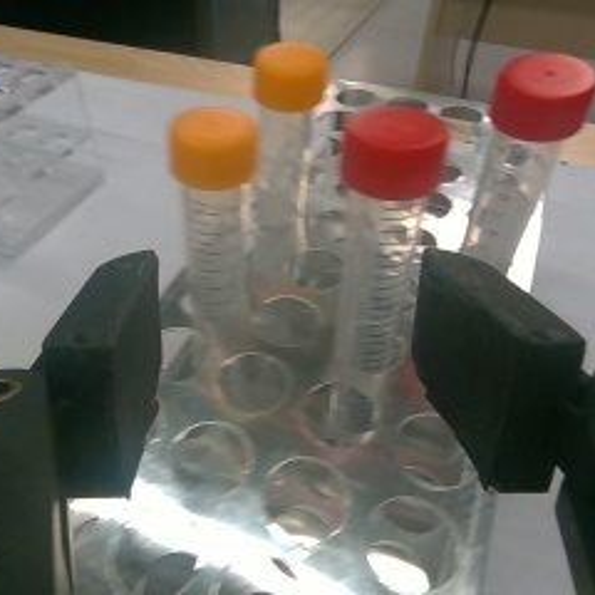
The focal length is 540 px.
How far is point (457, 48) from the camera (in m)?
1.398
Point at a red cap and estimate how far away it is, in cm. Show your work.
Position in the image: (395, 135)
Edges: (345, 147), (441, 159)
Span in pixels = √((441 − 345)² + (159 − 147)²) = 97 px
Real span ≈ 1.8 cm
Distance from the camera = focal length × real span ÷ span in pixels = 540 × 1.8 ÷ 97 = 10.0 cm
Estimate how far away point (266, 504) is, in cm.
11.7
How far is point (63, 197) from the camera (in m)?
0.308
